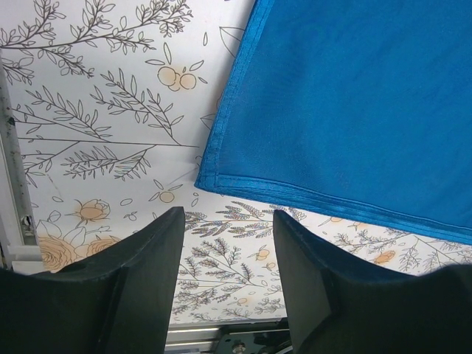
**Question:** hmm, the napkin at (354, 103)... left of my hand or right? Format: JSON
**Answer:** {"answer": "right"}

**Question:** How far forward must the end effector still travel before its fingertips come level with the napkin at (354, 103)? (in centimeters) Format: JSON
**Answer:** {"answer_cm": 6.2}

